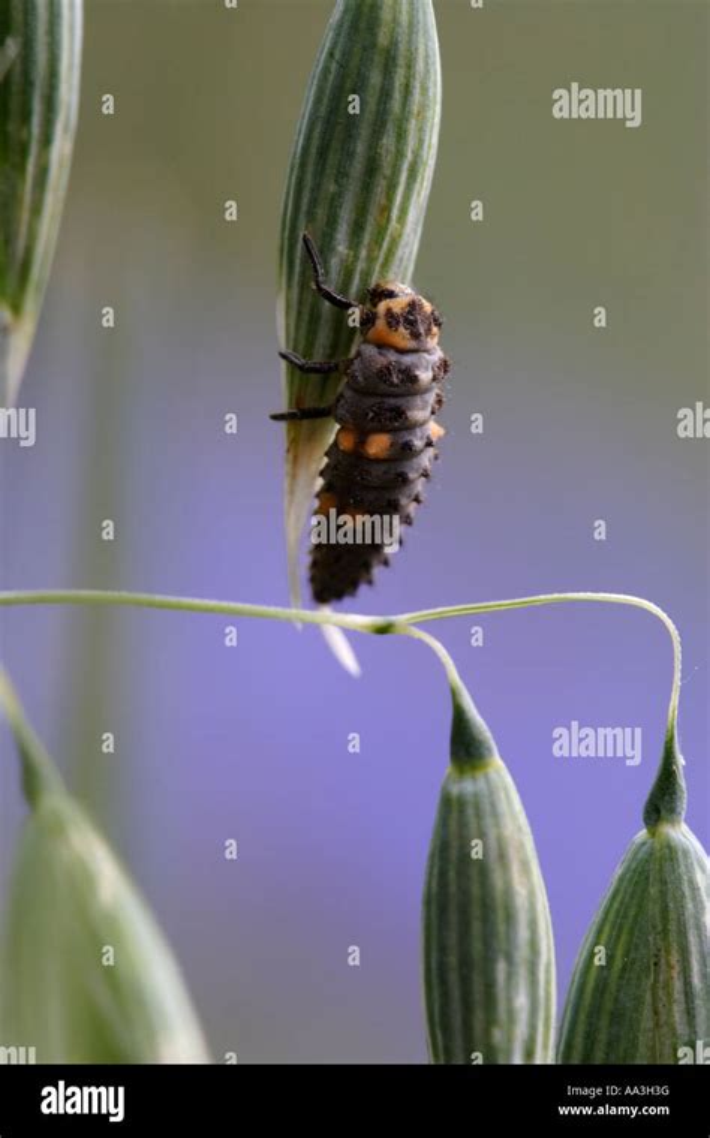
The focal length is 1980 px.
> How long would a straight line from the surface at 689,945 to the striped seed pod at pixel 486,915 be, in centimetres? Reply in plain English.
Roughly 0.7 centimeters.
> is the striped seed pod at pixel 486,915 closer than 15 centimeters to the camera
Yes
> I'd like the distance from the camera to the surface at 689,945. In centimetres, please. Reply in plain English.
It's roughly 6.8 centimeters from the lens.
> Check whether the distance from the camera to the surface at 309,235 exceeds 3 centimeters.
Yes
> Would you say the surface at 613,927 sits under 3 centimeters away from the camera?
No
